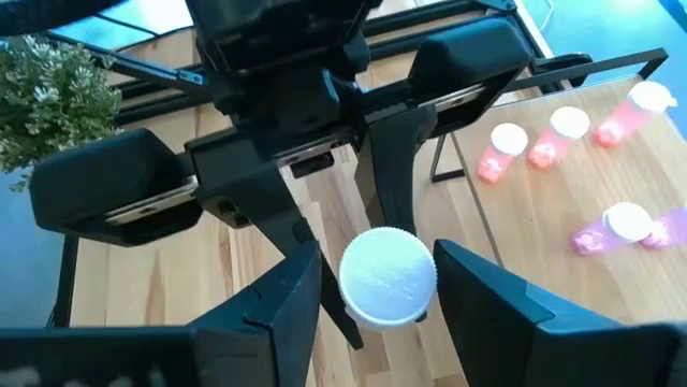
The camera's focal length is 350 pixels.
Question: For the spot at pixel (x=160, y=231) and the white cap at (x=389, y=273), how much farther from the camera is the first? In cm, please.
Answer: By about 4.3 centimeters.

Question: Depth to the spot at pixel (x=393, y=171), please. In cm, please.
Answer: That's 14.1 centimeters.

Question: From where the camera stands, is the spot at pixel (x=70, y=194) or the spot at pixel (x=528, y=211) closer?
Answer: The spot at pixel (x=70, y=194) is nearer the lens.

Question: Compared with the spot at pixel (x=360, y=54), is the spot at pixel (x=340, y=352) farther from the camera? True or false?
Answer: True

